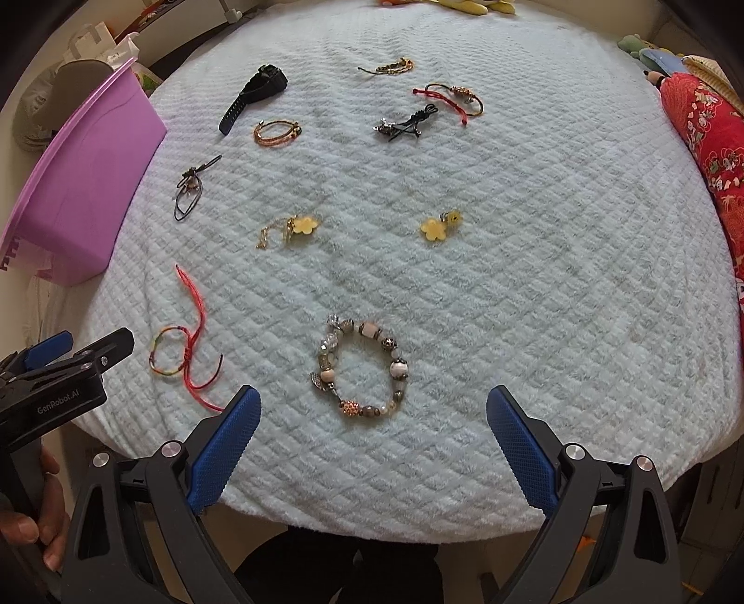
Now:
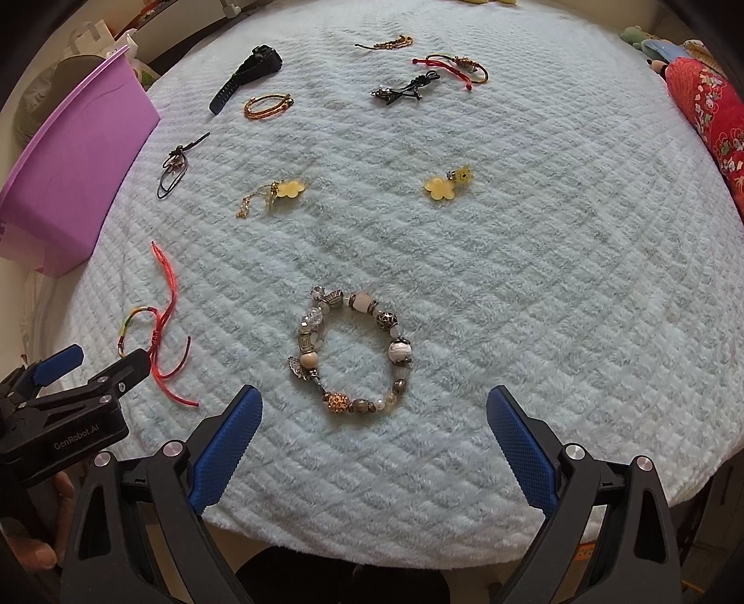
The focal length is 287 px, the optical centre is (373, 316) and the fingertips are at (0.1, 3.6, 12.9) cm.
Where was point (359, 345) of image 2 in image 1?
[366, 363]
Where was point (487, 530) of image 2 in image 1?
[467, 510]
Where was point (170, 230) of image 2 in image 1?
[192, 254]
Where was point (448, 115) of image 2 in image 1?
[444, 153]
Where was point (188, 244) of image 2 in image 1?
[212, 270]
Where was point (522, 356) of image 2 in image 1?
[495, 373]
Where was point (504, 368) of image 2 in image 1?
[480, 382]
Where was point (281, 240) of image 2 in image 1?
[299, 273]
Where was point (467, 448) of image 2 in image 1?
[450, 443]
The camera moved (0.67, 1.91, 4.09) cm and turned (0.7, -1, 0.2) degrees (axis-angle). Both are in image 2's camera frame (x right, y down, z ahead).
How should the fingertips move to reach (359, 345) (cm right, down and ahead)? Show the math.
In image 1: (366, 363)
Lens distortion: small
Corrected for the turn = (366, 363) rotated by (-0.7, 1, -0.2) degrees = (371, 367)
Disparity in y = 367 - 345 = 22 px
Pixels from centre = 367 - 316 = 51 px
Depth = (focal length * move down - pixels from centre * move ahead) / disparity = (287 * 1.91 - 51 * 4.09) / 22 = (548.17 - 208.59) / 22 = 339.58 / 22 = 15.4 cm
Right of the camera = (x - centre x) * depth / focal length = (359 - 373) * 15.4 / 287 = -0.8 cm
Down from the camera = (y - centre y) * depth / focal length = (345 - 316) * 15.4 / 287 = 1.6 cm
From the fingertips = (right, down, depth) - fingertips = (-0.8, 1.6, 15.4) - (0.1, 3.6, 12.9) = (-0.9, -2.0, 2.5) cm
Between the fingers? no
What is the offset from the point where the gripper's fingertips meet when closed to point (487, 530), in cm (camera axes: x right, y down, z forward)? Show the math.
In image 1: (467, 510)
Lens distortion: too large to triangulate
Depth ≈ 11.5 cm
Right of the camera ≈ 6.2 cm
Down from the camera ≈ 11.7 cm
From the fingertips = (right, down, depth) - fingertips = (6.2, 11.7, 11.5) - (0.1, 3.6, 12.9) = (6.1, 8.1, -1.4) cm
Between the fingers? no
